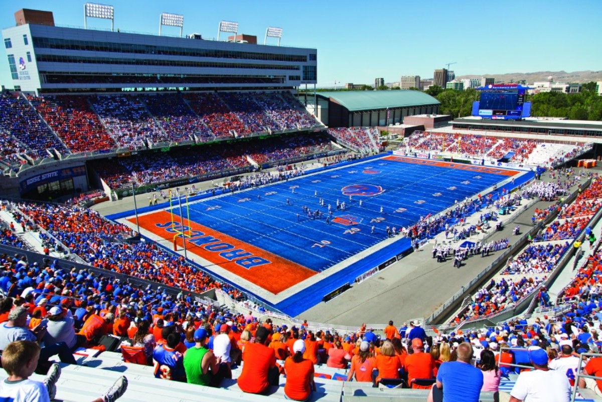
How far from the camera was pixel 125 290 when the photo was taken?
14312mm

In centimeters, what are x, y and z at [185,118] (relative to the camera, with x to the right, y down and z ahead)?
(-1565, -1117, 5441)

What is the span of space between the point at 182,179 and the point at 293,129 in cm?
2264

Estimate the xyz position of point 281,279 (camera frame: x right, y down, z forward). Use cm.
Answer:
(-117, 465, 2364)

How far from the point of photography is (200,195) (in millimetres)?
41875

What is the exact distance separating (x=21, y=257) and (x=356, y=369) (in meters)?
13.4

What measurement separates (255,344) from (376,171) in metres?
49.1

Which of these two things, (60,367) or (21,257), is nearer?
(60,367)

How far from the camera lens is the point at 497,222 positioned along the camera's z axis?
1228 inches

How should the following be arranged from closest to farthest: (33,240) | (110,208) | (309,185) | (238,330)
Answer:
(238,330), (33,240), (110,208), (309,185)

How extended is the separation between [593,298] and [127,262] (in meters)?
20.5

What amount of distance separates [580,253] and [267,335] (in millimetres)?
22084

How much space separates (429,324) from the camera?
59.1 feet

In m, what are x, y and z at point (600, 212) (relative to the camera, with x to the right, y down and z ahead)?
(20.50, 0.81, 27.55)

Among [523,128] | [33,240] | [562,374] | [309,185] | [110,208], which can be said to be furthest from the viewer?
[523,128]

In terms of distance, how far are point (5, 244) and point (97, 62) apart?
39.3 m

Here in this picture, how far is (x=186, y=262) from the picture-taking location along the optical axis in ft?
82.3

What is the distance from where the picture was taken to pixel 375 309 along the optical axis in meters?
19.8

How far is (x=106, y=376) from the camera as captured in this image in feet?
16.4

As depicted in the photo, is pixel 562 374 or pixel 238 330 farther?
pixel 238 330

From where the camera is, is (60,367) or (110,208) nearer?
(60,367)

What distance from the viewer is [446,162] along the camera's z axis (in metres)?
58.9

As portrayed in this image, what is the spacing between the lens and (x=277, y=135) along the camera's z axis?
61281mm
